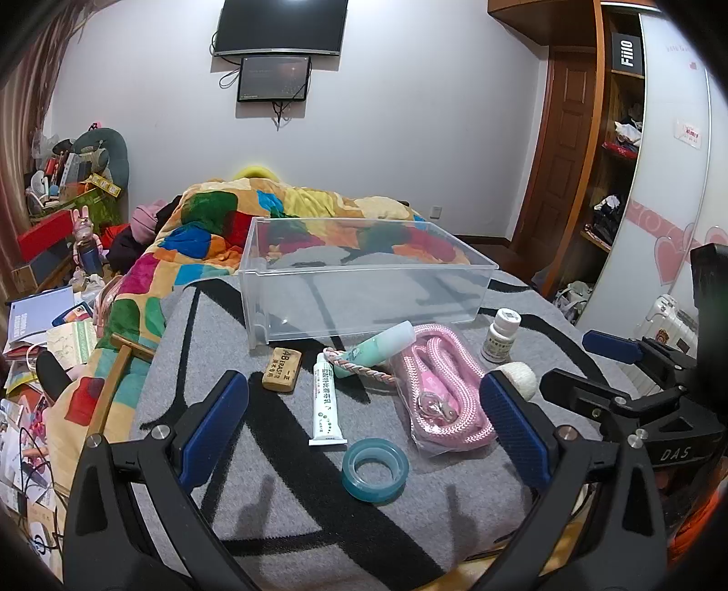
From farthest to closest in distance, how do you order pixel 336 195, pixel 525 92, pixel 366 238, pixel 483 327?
pixel 525 92, pixel 336 195, pixel 366 238, pixel 483 327

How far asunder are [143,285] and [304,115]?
141.2 centimetres

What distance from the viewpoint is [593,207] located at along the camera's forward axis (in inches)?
42.23

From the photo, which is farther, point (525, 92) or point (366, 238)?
point (525, 92)

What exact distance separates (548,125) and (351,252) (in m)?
2.413

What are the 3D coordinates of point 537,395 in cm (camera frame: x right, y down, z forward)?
(16.0, 9.4, 21.0)

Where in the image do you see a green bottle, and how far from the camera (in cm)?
(378, 347), 20.4 cm

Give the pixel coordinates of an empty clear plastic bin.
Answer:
(364,277)

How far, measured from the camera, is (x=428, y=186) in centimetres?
191.9

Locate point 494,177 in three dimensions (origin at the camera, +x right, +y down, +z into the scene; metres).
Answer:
(1.097, -0.975, 2.027)

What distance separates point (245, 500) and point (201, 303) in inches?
8.80

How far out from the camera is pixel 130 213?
4.232ft

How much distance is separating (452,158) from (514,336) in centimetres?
197.5

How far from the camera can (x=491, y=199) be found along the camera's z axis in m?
2.150

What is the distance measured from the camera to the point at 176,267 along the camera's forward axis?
0.500 metres

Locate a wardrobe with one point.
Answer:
[623, 149]

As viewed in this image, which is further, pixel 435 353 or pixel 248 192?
pixel 248 192

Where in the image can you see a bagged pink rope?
[442,391]

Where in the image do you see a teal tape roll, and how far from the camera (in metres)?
[376, 468], 0.151 metres

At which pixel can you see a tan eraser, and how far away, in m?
(281, 369), 0.205 m

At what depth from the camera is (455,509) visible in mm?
125

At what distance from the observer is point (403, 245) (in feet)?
1.317

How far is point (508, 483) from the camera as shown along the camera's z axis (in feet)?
0.450
